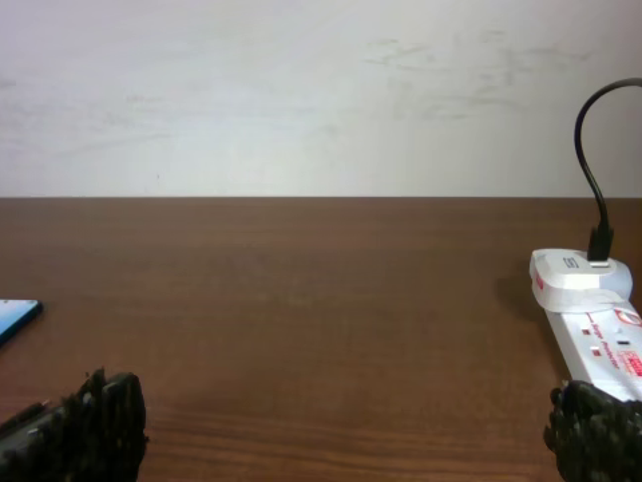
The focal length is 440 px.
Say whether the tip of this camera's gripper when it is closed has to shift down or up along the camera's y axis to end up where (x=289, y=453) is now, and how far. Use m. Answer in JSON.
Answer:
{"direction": "down", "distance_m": 0.100}

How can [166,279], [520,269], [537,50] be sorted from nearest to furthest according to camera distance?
[520,269] → [166,279] → [537,50]

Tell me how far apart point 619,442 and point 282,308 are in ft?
1.165

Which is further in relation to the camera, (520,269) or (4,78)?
(4,78)

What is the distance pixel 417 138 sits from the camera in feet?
1.916

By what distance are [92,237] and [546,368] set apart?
0.545 metres

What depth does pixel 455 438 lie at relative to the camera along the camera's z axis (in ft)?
0.901

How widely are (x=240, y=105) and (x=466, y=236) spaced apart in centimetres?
34.9

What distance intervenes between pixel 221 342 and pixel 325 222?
0.237 meters

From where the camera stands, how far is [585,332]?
0.309m

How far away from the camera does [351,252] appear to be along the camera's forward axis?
49.5cm

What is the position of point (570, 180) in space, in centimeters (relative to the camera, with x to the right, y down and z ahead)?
(34.6, -8.5, 57.4)

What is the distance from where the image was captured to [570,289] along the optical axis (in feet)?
1.055

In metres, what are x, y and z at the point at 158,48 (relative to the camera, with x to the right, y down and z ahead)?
(-0.212, -0.253, 0.585)

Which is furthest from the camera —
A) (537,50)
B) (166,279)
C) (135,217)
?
(135,217)

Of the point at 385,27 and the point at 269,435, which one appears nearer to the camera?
the point at 269,435

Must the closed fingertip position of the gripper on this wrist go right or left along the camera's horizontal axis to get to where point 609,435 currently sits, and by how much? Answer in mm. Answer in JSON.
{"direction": "right", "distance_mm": 44}

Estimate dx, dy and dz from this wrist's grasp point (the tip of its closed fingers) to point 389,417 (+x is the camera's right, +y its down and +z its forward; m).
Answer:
(0.040, 0.086, 0.200)

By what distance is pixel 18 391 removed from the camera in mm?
349

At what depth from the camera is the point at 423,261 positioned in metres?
0.465

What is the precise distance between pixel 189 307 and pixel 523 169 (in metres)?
0.462

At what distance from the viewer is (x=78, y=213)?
654 mm

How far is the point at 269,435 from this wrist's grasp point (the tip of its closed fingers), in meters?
0.223

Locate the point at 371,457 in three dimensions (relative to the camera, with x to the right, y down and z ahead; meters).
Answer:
(0.032, 0.135, 0.270)

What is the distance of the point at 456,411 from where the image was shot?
0.958ft

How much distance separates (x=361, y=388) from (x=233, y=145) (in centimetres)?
42.6

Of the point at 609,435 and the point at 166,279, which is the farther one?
the point at 166,279
